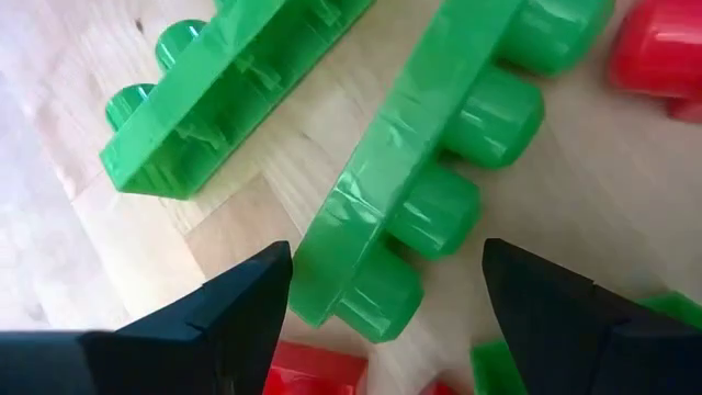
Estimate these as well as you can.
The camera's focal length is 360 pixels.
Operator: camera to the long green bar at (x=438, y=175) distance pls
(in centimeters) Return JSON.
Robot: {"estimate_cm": 9.2}
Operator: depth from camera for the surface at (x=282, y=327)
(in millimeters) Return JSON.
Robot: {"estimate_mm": 85}
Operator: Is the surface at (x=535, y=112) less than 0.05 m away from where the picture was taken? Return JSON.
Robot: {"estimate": false}
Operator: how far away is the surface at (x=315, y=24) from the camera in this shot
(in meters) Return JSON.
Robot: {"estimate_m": 0.110}
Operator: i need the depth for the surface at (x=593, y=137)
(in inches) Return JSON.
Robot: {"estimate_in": 3.8}
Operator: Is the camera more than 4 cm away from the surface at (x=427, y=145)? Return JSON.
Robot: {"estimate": true}
